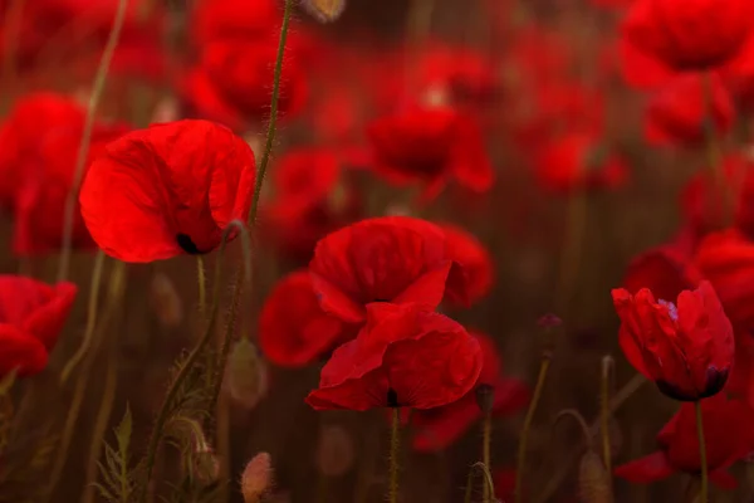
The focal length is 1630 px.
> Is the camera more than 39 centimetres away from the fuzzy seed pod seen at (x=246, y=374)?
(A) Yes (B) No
(A) Yes
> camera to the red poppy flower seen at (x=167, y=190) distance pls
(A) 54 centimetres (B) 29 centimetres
(A) 54 centimetres
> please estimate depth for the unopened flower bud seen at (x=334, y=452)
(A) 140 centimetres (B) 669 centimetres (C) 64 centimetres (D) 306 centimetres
(C) 64 centimetres
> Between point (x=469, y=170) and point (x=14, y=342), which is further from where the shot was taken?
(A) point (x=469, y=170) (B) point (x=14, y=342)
(A) point (x=469, y=170)
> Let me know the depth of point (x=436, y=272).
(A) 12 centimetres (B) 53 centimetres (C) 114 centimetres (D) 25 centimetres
(B) 53 centimetres
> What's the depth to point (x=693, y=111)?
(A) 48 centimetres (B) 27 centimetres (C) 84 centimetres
(C) 84 centimetres
